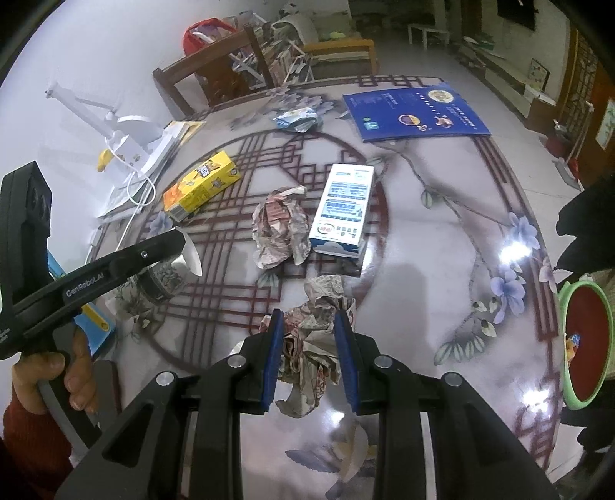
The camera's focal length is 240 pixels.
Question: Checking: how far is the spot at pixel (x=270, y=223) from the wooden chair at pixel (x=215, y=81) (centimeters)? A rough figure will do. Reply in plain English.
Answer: The direct distance between the spot at pixel (x=270, y=223) and the wooden chair at pixel (x=215, y=81) works out to 86 centimetres.

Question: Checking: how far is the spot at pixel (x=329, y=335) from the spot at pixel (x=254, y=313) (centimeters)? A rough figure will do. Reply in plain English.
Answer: The direct distance between the spot at pixel (x=329, y=335) and the spot at pixel (x=254, y=313) works out to 15 centimetres.

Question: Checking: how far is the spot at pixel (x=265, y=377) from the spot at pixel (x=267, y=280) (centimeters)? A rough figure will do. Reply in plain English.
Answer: The direct distance between the spot at pixel (x=265, y=377) and the spot at pixel (x=267, y=280) works out to 20 centimetres.

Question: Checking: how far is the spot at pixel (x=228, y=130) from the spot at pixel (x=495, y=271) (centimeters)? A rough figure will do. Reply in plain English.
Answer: The direct distance between the spot at pixel (x=228, y=130) and the spot at pixel (x=495, y=271) works out to 56 centimetres.

